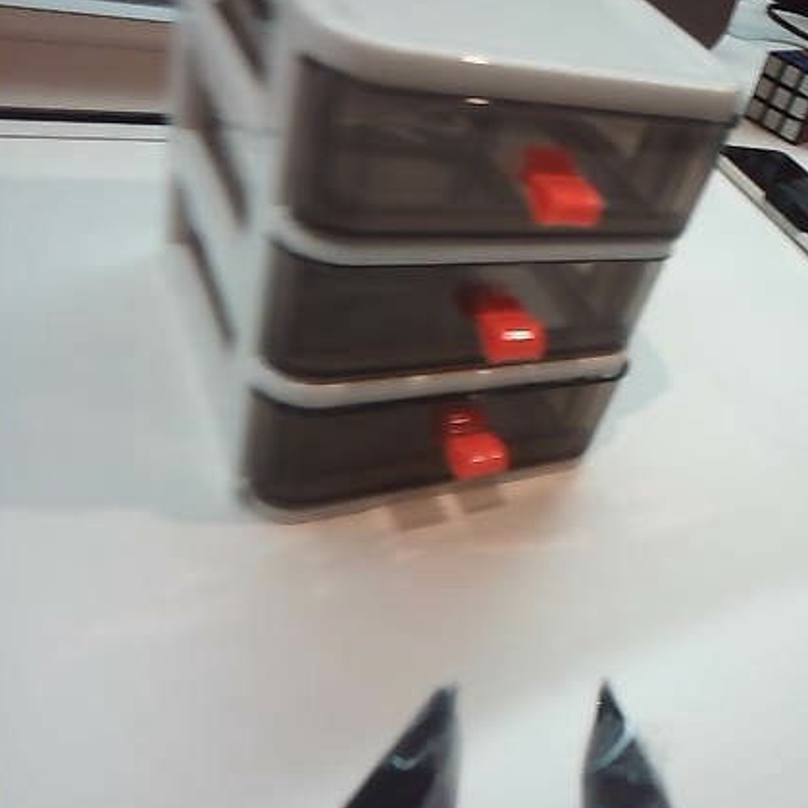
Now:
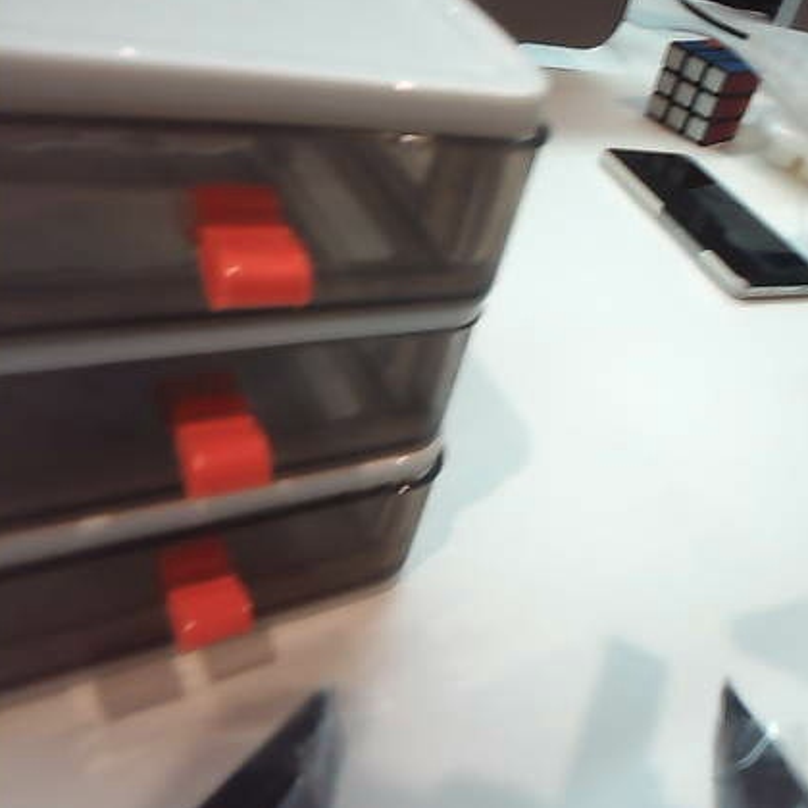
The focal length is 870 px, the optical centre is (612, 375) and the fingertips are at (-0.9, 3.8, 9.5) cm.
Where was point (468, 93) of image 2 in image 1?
[689, 88]
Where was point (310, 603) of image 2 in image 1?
[522, 469]
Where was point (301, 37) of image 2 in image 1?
[574, 48]
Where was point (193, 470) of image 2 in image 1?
[496, 343]
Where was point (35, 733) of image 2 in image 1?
[353, 534]
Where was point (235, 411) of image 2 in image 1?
[514, 307]
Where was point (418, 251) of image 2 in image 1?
[629, 202]
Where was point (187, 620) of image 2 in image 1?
[474, 456]
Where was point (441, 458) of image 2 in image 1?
[626, 365]
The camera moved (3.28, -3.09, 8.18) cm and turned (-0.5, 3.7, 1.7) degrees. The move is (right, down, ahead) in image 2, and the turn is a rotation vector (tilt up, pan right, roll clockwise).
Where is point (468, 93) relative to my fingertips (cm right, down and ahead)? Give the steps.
Same point in image 1: (689, 88)
Lens distortion: small
With the camera's turn undone = (689, 88) rotated by (0.5, -3.7, -1.7) degrees = (624, 79)
Shift in x = 624 − 468 = 156 px
Pixels from centre = 624 − 612 = 12 px
Depth = (focal length × move right − pixels from centre × move ahead) ÷ shift = (870 × 3.28 − 12 × 8.18) ÷ 156 = (2853.6 − 98.16) ÷ 156 = 2755.44 ÷ 156 = 17.7 cm
Right of the camera = (x − centre x) × depth ÷ focal length = (468 − 612) × 17.7 ÷ 870 = -2.9 cm
Down from the camera = (y − centre y) × depth ÷ focal length = (93 − 375) × 17.7 ÷ 870 = -5.7 cm
Offset = (right, down, depth) − fingertips = (-2.9, -5.7, 17.7) − (-0.9, 3.8, 9.5) = (-2.0, -9.5, 8.2) cm
Between the fingers? no
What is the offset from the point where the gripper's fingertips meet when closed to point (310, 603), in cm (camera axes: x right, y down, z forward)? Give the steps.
Same point in image 1: (522, 469)
Lens distortion: small
With the camera's turn undone = (522, 469) rotated by (0.5, -3.7, -1.7) degrees = (468, 466)
Shift in x = 468 − 310 = 158 px
Pixels from centre = 468 − 612 = -144 px
Depth = (focal length × move right − pixels from centre × move ahead) ÷ shift = (870 × 3.28 − (-144) × 8.18) ÷ 158 = (2853.6 − (-1177.92)) ÷ 158 = 4031.52 ÷ 158 = 25.5 cm
Right of the camera = (x − centre x) × depth ÷ focal length = (310 − 612) × 25.5 ÷ 870 = -8.9 cm
Down from the camera = (y − centre y) × depth ÷ focal length = (603 − 375) × 25.5 ÷ 870 = 6.7 cm
Offset = (right, down, depth) − fingertips = (-8.9, 6.7, 25.5) − (-0.9, 3.8, 9.5) = (-8.0, 2.9, 16.0) cm
Between the fingers? no
